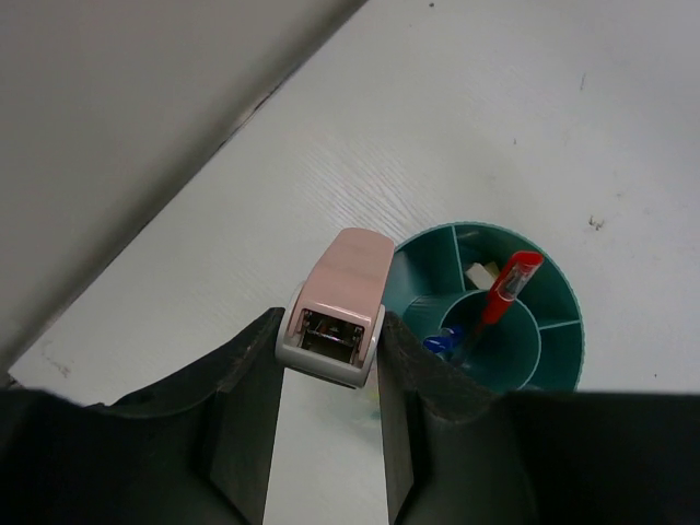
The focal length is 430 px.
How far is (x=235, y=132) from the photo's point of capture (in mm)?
359

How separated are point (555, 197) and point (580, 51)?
0.141 m

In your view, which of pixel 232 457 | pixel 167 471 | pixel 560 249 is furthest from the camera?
pixel 560 249

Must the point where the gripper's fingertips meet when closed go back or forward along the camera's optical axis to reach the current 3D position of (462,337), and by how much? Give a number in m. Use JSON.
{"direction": "forward", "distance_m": 0.129}

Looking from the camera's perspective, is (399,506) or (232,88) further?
(232,88)

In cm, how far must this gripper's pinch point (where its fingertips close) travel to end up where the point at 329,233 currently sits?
21.2

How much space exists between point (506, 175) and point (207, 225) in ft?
0.852

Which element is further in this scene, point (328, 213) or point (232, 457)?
point (328, 213)

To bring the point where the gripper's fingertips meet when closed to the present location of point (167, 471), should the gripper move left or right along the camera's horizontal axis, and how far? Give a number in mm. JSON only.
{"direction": "left", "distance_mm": 18}

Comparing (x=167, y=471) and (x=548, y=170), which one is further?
(x=548, y=170)

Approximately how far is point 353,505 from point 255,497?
0.275 m

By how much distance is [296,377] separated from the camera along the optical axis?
0.344 metres

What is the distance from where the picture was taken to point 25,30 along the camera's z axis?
0.835 feet

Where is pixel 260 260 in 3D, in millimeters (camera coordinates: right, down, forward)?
(-69, -7, 349)

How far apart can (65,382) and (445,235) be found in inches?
12.14

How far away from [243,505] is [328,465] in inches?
10.74

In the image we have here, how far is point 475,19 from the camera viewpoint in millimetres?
383

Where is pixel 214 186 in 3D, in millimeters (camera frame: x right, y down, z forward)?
(-107, -68, 352)

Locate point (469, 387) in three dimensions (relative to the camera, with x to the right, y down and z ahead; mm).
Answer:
(24, 22, 81)

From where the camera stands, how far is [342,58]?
37.0 cm

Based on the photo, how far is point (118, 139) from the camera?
31.2cm

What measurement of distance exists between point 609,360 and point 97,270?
43.7cm

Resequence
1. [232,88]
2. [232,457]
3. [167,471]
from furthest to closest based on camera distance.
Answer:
[232,88], [232,457], [167,471]

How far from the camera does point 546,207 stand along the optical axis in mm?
374

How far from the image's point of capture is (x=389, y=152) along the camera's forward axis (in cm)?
36.6

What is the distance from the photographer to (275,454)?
1.107ft

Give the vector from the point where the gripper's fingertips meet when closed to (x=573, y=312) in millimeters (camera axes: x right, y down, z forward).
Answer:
(153, 11, 125)
